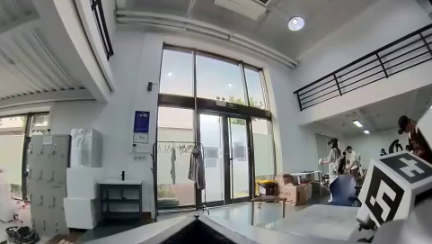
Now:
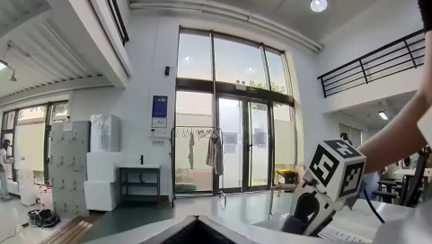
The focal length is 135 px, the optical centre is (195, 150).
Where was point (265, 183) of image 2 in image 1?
[247, 195]
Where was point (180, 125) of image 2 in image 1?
[162, 140]
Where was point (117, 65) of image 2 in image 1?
[100, 79]
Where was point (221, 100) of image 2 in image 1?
[202, 116]
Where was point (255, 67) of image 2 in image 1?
[234, 83]
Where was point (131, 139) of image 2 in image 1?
[112, 154]
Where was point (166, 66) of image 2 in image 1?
[149, 81]
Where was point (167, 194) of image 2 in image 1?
[149, 211]
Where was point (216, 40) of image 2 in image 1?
[197, 57]
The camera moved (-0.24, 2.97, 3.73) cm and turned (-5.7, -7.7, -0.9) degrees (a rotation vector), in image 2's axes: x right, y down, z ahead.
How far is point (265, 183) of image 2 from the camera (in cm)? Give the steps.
Match in image 1: (247, 195)
Lens distortion: too large to triangulate
Depth by eye: about 319.4 cm
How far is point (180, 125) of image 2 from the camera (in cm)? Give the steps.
Match in image 1: (162, 140)
Lens distortion: small
Without the rotation = (162, 140) rotated by (5.7, 7.7, 0.9) degrees = (181, 126)
Shift in x = 181 - 180 = 1 px, too small to triangulate
Depth by eye: about 279.0 cm
